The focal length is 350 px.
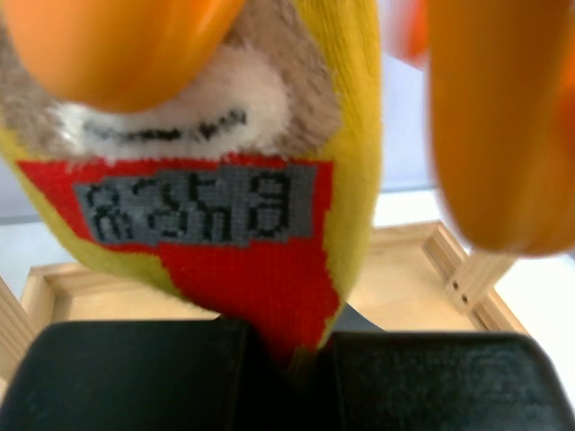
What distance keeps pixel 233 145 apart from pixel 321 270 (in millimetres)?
29

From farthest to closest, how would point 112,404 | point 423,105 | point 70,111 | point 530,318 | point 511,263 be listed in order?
1. point 423,105
2. point 530,318
3. point 511,263
4. point 70,111
5. point 112,404

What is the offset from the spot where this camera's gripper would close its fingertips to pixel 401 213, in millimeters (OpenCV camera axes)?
(200, -24, 498)

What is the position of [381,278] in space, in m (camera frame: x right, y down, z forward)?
(0.132, 0.093, 0.518)

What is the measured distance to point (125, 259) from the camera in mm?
70

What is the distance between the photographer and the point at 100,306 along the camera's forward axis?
428mm

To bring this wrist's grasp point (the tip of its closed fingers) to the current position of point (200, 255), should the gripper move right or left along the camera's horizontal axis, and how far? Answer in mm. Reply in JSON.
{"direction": "left", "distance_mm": 19}

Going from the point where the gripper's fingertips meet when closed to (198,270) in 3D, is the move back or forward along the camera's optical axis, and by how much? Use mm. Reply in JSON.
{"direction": "back", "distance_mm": 79}

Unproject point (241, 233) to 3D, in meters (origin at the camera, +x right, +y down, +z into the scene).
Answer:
(-0.010, 0.003, 0.066)

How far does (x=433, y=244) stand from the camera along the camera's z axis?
1.824ft

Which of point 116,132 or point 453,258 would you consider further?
point 453,258

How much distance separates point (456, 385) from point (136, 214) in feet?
0.191

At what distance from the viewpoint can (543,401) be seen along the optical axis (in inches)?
1.16

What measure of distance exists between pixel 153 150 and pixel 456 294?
1.695 ft

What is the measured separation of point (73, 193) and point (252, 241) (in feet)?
0.113

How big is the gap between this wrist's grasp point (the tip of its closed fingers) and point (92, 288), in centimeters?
38.3

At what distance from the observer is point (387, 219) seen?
24.77 inches

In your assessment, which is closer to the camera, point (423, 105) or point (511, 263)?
point (511, 263)

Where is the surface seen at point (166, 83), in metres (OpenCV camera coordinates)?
(-0.020, -0.021, 0.056)

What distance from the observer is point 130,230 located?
0.067m

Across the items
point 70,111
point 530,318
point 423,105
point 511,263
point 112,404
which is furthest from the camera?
point 423,105

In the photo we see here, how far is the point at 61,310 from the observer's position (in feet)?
1.364

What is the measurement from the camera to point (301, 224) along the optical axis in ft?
0.213

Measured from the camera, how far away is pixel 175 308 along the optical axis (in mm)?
441

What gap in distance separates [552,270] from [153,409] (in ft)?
2.360

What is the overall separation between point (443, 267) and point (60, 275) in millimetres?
518

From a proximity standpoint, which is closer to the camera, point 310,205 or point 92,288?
point 310,205
